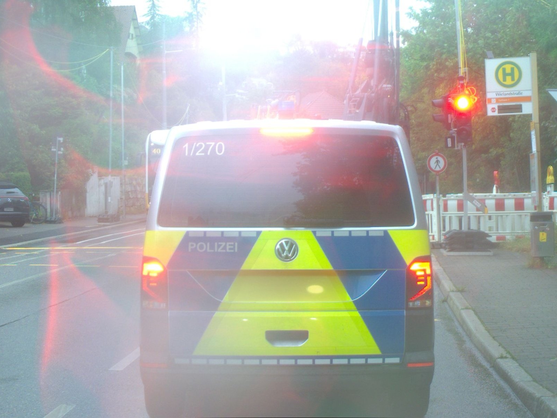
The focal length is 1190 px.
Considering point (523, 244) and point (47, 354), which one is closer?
point (47, 354)

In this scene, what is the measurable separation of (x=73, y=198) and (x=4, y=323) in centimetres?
3006

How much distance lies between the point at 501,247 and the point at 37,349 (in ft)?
41.4

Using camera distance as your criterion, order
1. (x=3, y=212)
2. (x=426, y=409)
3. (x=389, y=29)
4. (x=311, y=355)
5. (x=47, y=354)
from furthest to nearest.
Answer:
1. (x=389, y=29)
2. (x=3, y=212)
3. (x=47, y=354)
4. (x=426, y=409)
5. (x=311, y=355)

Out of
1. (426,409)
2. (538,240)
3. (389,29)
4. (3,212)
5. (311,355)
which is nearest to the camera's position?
(311,355)

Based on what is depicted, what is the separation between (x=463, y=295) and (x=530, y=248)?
26.0 ft

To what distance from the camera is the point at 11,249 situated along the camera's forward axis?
2666 cm

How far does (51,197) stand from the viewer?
4084 cm

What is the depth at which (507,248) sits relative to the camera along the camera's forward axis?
2396 centimetres

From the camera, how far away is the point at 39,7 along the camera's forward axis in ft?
160

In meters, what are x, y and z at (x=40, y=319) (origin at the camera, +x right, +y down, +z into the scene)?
(-2.72, 1.25, 13.65)

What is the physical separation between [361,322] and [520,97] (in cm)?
1274

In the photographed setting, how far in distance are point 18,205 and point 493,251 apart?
18.7 meters

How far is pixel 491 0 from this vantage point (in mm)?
34949

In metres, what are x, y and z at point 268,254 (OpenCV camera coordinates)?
(-0.06, 0.26, 7.00)

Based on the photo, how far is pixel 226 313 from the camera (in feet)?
23.1

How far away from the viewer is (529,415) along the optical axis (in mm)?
8147

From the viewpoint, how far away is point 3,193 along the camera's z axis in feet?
120

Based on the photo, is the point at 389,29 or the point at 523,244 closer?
the point at 523,244

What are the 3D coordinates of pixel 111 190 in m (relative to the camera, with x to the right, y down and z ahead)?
(-6.83, -0.75, 48.97)

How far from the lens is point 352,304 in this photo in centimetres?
701

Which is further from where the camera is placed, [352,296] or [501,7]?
[501,7]

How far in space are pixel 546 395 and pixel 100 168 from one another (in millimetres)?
39330
